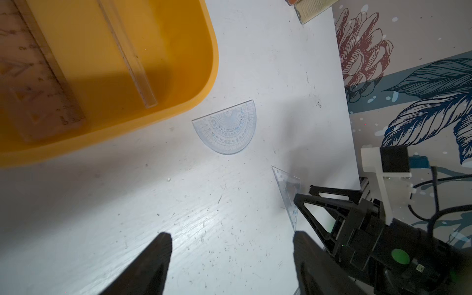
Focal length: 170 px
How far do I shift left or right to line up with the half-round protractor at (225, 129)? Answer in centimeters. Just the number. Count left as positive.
1.0
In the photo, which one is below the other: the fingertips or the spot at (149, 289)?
the spot at (149, 289)
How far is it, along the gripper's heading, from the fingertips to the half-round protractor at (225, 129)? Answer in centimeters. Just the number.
13.8
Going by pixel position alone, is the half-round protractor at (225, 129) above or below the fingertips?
above
